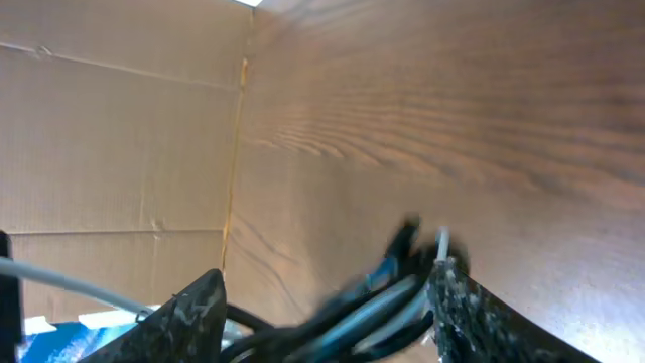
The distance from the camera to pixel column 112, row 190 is 77.2 cm.
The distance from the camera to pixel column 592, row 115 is 20.5 cm.
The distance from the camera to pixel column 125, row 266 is 81.7 cm.
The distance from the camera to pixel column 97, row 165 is 75.0 cm.
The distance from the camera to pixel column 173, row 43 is 77.7 cm.
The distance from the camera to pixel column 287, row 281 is 56.7 cm.
